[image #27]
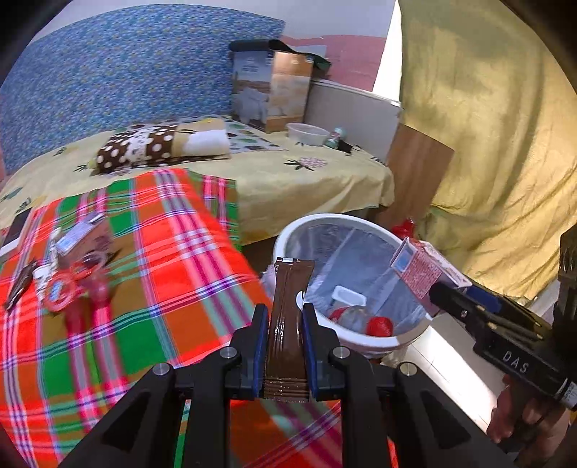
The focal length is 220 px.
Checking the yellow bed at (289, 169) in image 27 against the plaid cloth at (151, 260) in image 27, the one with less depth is the plaid cloth.
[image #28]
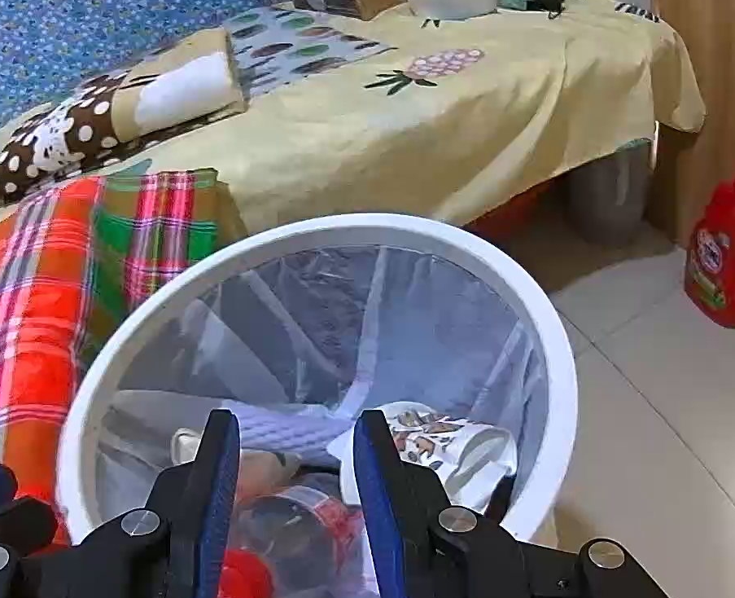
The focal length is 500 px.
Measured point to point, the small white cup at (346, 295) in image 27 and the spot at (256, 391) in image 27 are 34 centimetres apart.
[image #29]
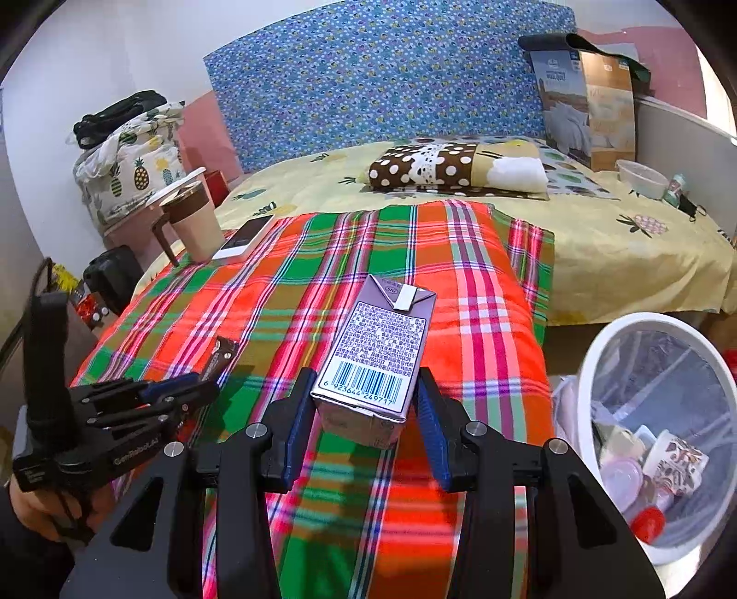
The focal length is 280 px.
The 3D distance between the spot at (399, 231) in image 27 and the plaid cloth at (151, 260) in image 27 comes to 102 centimetres.
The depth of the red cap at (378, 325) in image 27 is 22 centimetres.
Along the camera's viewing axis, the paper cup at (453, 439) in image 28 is 22 centimetres out.
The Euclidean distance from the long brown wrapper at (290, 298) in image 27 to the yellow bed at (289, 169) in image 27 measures 65 centimetres.
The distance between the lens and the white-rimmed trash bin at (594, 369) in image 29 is 16 centimetres.
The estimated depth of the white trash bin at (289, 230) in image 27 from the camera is 31 centimetres.
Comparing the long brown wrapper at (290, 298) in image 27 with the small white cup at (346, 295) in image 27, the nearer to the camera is the long brown wrapper.
